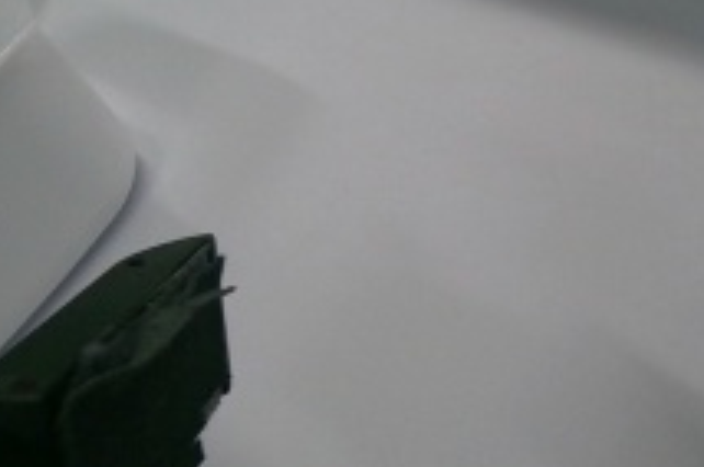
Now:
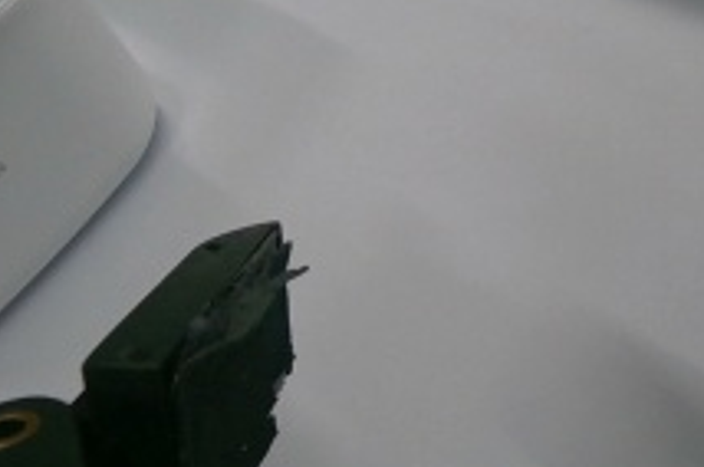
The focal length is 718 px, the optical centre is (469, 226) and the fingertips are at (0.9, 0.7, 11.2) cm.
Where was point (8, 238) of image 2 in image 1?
out of view
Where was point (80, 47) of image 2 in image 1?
[61, 104]
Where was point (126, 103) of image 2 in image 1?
[106, 154]
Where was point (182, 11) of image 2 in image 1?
[160, 65]
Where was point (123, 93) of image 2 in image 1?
[103, 145]
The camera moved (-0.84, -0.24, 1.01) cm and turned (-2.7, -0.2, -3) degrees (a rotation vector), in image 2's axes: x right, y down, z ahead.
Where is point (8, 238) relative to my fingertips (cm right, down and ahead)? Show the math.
Match in image 1: out of view, so can't triangulate
Depth ≈ 15.8 cm
Right of the camera = (x - centre x) · depth / focal length = (8 - 469) · 15.8 / 718 = -10.1 cm
Down from the camera = (y - centre y) · depth / focal length = (238 - 226) · 15.8 / 718 = 0.3 cm
Offset = (right, down, depth) - fingertips = (-10.1, 0.3, 15.8) - (0.9, 0.7, 11.2) = (-11.0, -0.4, 4.6) cm
Between the fingers? no
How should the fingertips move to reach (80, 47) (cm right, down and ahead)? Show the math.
Match in image 1: (61, 104)
Lens distortion: small
Corrected for the turn = (61, 104) rotated by (2.7, 0.2, 3) degrees = (68, 48)
Disparity in x = 68 - 80 = -12 px
Pixels from centre = 68 - 469 = -401 px
Depth = (focal length · move right - pixels from centre · move ahead) / disparity = (718 · (-0.84) - (-401) · 1.01) / (-12) = (-603.12 - (-405.01)) / (-12) = -198.11 / (-12) = 16.5 cm
Right of the camera = (x - centre x) · depth / focal length = (80 - 469) · 16.5 / 718 = -8.9 cm
Down from the camera = (y - centre y) · depth / focal length = (47 - 226) · 16.5 / 718 = -4.1 cm
Offset = (right, down, depth) - fingertips = (-8.9, -4.1, 16.5) - (0.9, 0.7, 11.2) = (-9.8, -4.8, 5.3) cm
Between the fingers? no
